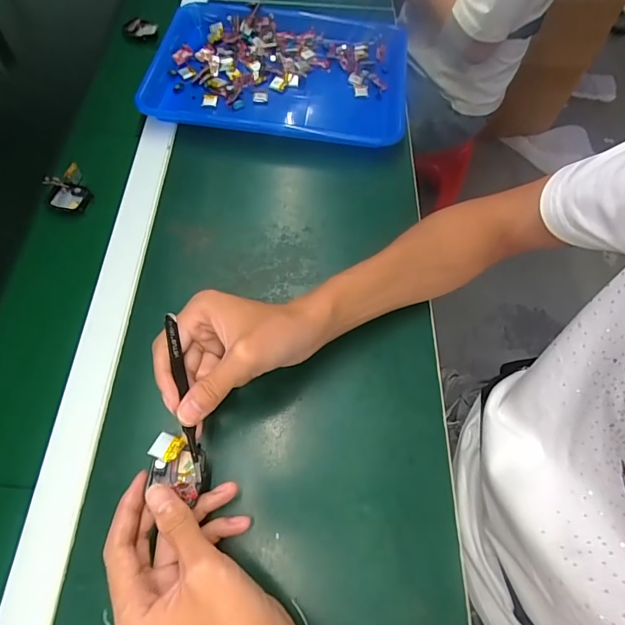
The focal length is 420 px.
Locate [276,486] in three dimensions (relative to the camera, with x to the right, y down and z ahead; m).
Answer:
(-0.030, 0.143, 0.347)

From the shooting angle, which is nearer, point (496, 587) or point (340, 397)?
point (340, 397)

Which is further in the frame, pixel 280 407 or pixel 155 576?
pixel 280 407

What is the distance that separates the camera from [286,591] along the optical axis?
1.020 feet

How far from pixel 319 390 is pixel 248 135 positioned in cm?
34.4

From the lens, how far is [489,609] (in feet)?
1.43

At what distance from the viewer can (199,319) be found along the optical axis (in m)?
0.31

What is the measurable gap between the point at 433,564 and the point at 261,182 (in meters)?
0.42

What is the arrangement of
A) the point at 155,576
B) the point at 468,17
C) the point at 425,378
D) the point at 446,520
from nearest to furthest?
the point at 155,576 → the point at 446,520 → the point at 425,378 → the point at 468,17

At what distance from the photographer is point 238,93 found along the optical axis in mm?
546

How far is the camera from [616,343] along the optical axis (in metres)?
0.33

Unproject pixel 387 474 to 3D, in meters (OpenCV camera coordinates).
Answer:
(0.061, 0.134, 0.354)

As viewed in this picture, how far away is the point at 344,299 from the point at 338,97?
354mm

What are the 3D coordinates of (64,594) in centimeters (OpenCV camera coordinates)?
(-18.0, 20.4, 29.9)

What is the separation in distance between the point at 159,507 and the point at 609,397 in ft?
1.05

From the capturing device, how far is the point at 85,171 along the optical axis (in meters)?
0.77

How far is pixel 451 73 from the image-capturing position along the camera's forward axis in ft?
2.70

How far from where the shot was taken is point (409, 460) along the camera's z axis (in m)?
0.36

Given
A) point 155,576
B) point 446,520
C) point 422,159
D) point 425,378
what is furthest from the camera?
point 422,159

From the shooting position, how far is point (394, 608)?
308mm

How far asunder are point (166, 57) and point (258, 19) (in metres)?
0.15

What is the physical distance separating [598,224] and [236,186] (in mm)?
362

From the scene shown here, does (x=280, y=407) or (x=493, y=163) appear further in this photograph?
(x=493, y=163)
